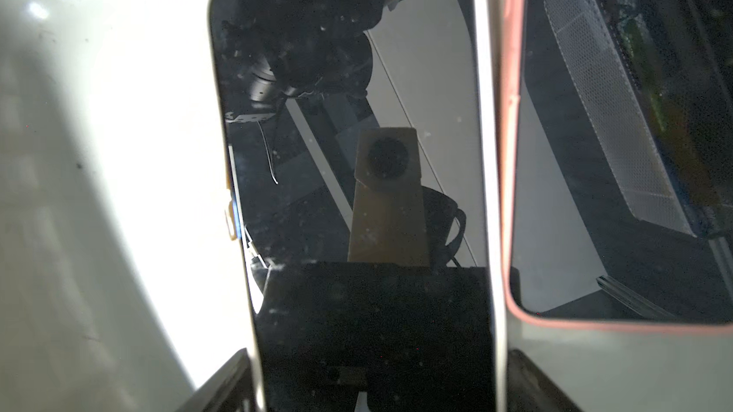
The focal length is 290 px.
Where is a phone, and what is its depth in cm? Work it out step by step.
Location: (350, 41)
Opposite edges: (233, 217), (498, 200)
Size in pixels = sqrt((498 - 233)**2 + (217 - 200)**2) = 266 px
Physical size ~ 7.9 cm
Depth = focal length * physical size / size in pixels = 290 * 7.9 / 266 = 8.6 cm
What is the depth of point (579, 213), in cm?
8.2
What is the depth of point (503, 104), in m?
0.082
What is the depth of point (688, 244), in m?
0.079
